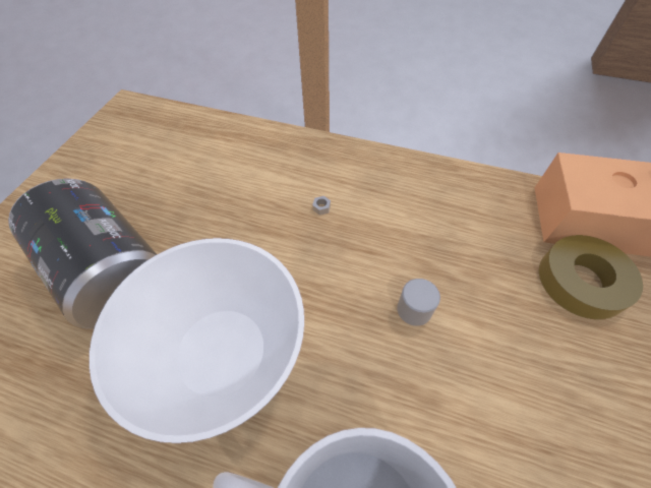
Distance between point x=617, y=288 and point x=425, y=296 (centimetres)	16
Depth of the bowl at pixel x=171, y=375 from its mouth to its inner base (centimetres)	5
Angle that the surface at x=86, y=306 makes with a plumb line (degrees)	0
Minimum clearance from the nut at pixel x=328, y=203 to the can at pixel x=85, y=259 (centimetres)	14
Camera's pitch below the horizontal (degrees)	56
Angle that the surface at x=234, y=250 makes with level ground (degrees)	74
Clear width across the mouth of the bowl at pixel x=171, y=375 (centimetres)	13
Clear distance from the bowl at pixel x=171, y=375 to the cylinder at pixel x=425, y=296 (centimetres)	8
